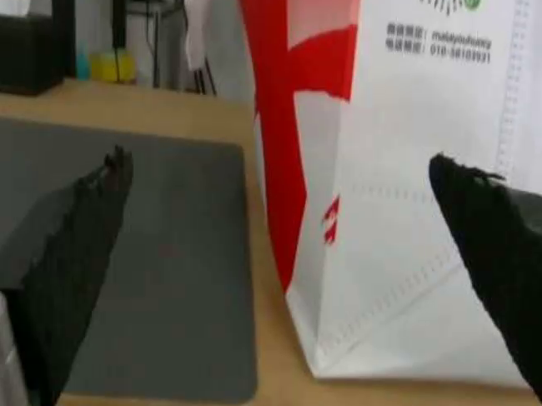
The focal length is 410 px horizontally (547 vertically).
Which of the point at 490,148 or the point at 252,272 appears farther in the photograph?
the point at 252,272

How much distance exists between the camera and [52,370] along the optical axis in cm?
8.5

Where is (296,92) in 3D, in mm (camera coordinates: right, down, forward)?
(15, -51, 248)

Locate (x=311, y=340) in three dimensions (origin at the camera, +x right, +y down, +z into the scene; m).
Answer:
(0.025, 0.064, 0.257)

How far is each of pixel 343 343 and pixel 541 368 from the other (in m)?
0.16

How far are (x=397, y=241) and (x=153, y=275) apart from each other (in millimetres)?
184

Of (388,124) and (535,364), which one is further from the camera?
(388,124)

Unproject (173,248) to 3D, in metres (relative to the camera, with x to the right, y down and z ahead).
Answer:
(-0.085, 0.029, 0.351)

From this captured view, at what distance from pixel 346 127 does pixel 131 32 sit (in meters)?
1.70

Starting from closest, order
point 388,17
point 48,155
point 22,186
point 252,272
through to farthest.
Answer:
point 388,17 → point 252,272 → point 22,186 → point 48,155

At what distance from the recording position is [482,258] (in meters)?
0.11

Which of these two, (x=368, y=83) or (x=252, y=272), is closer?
(x=368, y=83)

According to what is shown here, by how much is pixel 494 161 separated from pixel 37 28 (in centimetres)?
69.3

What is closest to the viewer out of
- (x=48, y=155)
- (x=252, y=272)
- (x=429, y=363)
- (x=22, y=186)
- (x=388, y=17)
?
(x=388, y=17)

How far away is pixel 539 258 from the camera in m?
0.09

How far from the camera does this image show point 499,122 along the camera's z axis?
227 millimetres

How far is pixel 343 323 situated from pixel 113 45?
138.2 centimetres

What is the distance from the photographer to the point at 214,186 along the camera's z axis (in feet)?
1.52

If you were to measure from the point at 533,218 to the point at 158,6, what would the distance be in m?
2.03

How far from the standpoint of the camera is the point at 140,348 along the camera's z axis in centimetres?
25.6

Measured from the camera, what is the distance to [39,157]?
466 mm

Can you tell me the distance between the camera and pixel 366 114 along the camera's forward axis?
227mm

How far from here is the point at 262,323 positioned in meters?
0.29
